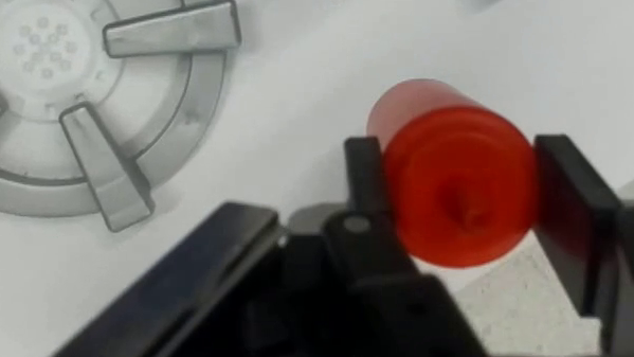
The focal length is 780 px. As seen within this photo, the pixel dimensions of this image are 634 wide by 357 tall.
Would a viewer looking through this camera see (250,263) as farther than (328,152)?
No

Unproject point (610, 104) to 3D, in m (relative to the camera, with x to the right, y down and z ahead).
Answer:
(0.121, -0.031, 0.317)

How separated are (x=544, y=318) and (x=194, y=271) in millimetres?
781

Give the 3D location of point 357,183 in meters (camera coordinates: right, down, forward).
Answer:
(0.008, 0.001, 0.146)

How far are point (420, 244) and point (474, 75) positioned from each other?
0.158 metres

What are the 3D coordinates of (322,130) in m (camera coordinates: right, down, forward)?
(0.002, -0.019, 0.312)

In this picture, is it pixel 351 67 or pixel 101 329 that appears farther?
pixel 351 67

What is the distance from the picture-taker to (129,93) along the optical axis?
29.7cm

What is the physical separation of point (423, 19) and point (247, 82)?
0.243 feet

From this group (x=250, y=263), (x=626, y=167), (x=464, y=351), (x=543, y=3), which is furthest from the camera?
(x=626, y=167)

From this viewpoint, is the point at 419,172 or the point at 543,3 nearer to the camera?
the point at 419,172

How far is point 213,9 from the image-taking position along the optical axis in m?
0.272

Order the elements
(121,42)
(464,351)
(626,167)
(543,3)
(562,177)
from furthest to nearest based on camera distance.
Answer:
(626,167), (543,3), (121,42), (562,177), (464,351)

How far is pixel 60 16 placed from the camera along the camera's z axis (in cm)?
28.2

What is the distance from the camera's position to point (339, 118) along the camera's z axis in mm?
311

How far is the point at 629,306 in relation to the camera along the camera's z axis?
11.2 centimetres

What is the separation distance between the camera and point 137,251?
1.050ft

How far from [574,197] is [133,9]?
199mm

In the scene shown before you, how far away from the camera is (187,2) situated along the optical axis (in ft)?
0.938

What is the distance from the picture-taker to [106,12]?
285mm

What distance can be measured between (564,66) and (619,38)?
25 mm

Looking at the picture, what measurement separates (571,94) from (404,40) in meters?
0.073

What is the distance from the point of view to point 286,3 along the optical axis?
29.7cm
